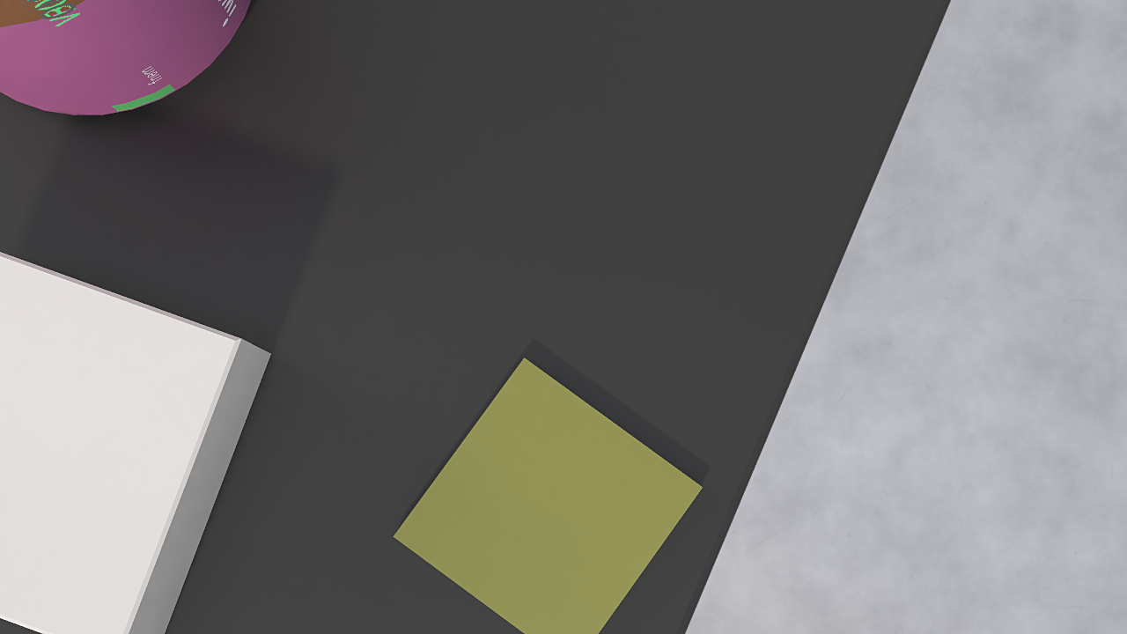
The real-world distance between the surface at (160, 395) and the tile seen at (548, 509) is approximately 8.4 cm.
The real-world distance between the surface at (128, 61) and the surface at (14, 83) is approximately 2.5 cm.
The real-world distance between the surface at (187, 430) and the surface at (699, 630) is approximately 96.4 cm.
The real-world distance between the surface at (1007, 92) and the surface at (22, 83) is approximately 107.4 cm.
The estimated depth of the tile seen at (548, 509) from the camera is 34.0 cm.
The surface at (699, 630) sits 123.3 cm from the camera.
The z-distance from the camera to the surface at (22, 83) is 32.1 cm.
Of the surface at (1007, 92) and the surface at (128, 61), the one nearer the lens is the surface at (128, 61).
